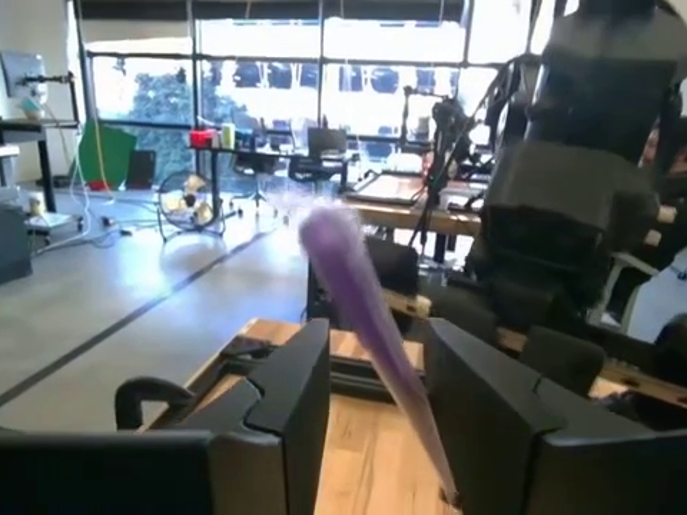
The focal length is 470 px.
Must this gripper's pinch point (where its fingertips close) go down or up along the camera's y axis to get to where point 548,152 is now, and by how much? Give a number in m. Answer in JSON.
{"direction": "up", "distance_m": 0.066}

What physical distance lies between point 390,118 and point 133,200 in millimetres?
2869

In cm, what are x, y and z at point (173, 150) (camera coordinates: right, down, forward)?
(-181.5, -113.9, 492.7)

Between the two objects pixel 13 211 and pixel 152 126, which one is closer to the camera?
pixel 13 211

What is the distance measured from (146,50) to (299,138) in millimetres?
1898

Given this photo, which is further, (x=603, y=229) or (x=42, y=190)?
(x=42, y=190)

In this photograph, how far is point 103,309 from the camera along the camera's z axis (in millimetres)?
2925

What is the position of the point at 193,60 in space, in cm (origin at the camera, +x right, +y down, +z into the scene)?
(-153.2, -201.2, 471.4)

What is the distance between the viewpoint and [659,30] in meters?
0.191

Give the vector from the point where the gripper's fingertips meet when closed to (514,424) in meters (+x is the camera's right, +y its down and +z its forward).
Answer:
(0.015, 0.003, -0.045)

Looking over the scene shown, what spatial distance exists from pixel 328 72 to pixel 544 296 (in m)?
4.697

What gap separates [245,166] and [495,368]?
4.886 meters

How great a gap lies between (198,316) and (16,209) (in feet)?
5.319

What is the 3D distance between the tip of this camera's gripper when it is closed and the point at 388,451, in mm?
504

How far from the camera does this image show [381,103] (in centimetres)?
448.8

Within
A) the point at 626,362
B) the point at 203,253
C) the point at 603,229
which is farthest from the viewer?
the point at 203,253

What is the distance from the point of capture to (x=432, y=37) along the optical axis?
430.2cm

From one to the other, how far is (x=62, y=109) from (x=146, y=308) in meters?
2.555

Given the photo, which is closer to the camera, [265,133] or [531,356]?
[531,356]

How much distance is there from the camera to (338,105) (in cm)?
456.5

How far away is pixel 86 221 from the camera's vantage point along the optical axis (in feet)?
14.761

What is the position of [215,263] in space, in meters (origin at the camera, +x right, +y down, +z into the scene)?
(-1.055, 0.053, 3.800)

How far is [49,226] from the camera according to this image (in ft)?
13.283

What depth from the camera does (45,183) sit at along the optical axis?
4331 millimetres

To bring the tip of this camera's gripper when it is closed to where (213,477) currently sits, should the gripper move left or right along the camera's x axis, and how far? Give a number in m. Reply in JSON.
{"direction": "left", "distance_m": 0.019}

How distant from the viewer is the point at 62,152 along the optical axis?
455.1cm

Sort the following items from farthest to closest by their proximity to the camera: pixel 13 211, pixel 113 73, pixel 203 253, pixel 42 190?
pixel 113 73 > pixel 42 190 > pixel 203 253 > pixel 13 211
